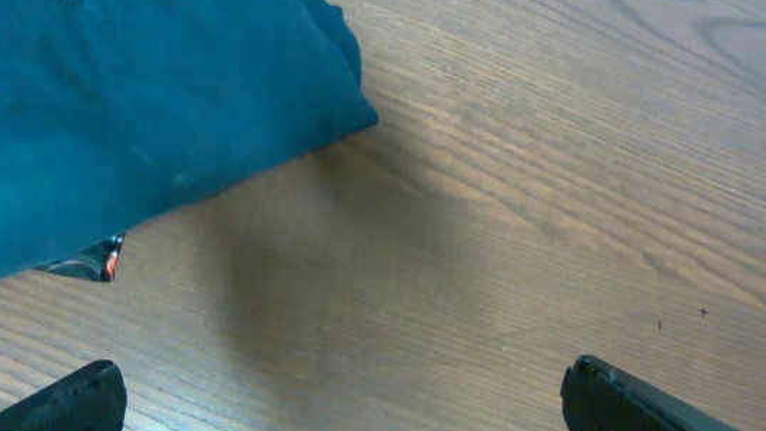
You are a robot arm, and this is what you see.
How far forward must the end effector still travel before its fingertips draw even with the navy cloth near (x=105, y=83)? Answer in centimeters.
14.6 cm
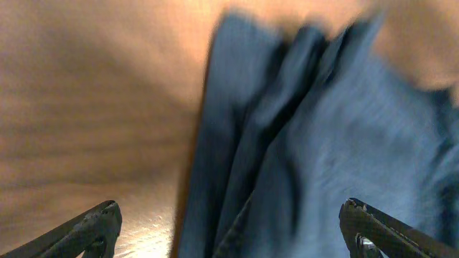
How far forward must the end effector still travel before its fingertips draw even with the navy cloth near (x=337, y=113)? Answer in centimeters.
11.3 cm
